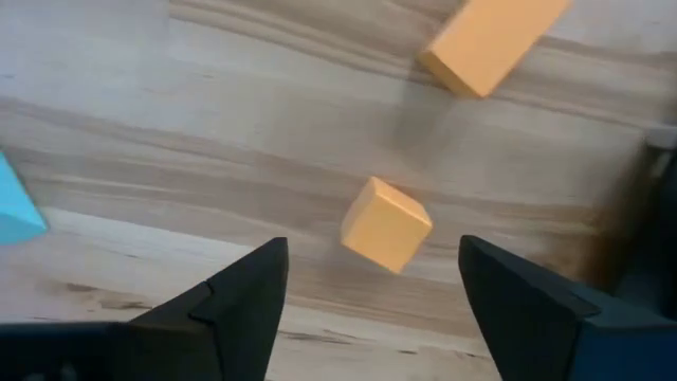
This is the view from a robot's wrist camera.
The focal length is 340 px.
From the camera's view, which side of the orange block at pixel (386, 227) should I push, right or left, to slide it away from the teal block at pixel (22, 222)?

left

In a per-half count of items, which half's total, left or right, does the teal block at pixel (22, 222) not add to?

right

